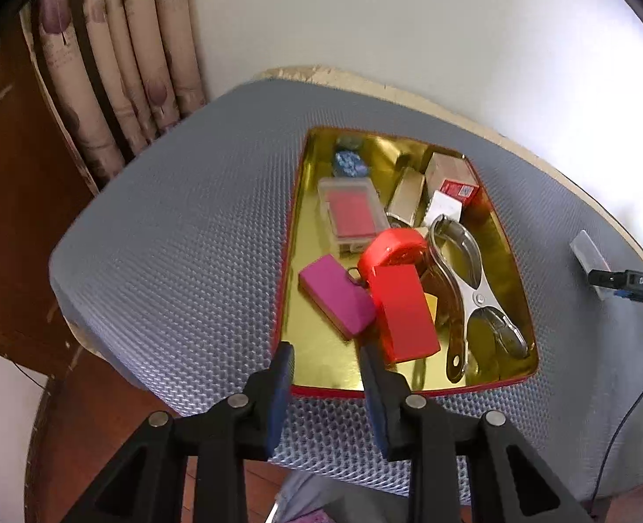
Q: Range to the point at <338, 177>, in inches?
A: Roughly 10.2 inches
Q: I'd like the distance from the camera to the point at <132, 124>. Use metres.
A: Roughly 0.472 metres
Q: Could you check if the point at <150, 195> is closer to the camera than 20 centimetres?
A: Nope
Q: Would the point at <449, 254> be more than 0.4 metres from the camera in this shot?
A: Nope
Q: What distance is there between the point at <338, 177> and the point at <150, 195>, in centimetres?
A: Roughly 21.4 centimetres
